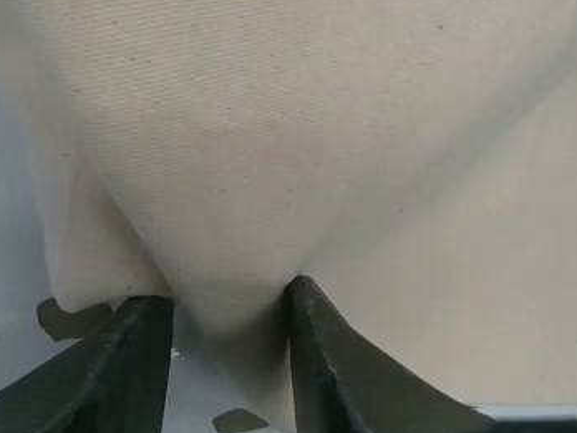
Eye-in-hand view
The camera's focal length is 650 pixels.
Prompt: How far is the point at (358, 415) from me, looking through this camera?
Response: The camera is 7.5 cm from the point at (358, 415).

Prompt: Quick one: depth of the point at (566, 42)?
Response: Around 19.3 cm.

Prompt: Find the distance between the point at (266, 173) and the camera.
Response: The camera is 14.8 cm from the point at (266, 173).

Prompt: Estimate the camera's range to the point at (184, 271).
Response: 14.6 cm.

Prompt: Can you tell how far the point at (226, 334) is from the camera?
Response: About 16.3 cm.

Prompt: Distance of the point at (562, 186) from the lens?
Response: 23.9 cm, roughly.

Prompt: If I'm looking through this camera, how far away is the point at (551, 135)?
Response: I'd say 23.2 cm.

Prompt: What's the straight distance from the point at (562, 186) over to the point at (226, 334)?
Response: ~14.5 cm

